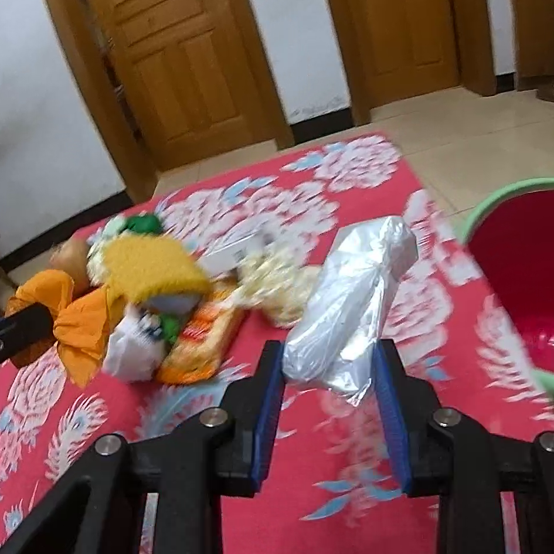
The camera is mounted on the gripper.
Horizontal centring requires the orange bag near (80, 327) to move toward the right.
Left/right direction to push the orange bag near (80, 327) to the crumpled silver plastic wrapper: right.
